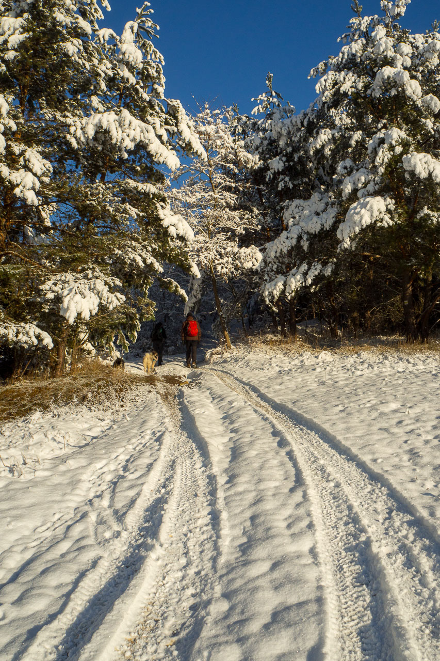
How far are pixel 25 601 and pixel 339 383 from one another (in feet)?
25.1

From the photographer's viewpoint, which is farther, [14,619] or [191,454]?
[191,454]

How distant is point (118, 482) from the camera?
4.93 metres

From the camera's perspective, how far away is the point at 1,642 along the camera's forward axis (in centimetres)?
253

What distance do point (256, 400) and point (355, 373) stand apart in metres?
2.99

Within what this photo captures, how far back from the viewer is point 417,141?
38.9ft

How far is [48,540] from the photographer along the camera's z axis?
12.3ft

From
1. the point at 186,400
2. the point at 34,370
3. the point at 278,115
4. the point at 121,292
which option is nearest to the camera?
the point at 186,400

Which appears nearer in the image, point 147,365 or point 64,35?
point 64,35

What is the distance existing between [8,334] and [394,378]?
341 inches

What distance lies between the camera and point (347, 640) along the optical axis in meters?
2.42

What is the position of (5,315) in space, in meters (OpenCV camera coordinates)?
(-4.76, -0.33, 8.22)

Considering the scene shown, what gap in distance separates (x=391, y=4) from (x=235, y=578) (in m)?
16.4

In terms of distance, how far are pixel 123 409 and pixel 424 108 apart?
12.7m

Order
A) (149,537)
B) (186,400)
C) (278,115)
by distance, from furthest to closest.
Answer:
(278,115) > (186,400) > (149,537)

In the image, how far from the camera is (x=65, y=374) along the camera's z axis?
9.48m

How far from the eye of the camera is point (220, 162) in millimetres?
17422

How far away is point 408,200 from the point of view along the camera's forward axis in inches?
484

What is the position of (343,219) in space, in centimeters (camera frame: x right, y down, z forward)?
(477, -428, 1424)

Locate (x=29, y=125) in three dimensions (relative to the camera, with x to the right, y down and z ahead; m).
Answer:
(-4.67, -5.01, 9.07)

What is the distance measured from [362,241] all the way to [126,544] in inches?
450

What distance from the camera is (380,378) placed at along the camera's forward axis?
891 centimetres
